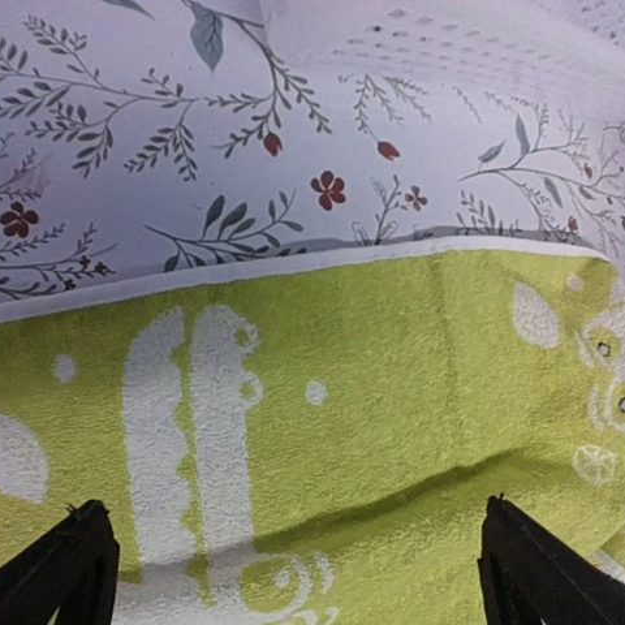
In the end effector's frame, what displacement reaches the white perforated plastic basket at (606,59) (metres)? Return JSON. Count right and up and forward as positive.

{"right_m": 0.108, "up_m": 0.117, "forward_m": 0.078}

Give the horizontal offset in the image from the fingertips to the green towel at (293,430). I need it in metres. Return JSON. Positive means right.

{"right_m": -0.002}

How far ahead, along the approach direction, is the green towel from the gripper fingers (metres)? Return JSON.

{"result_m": 0.073}

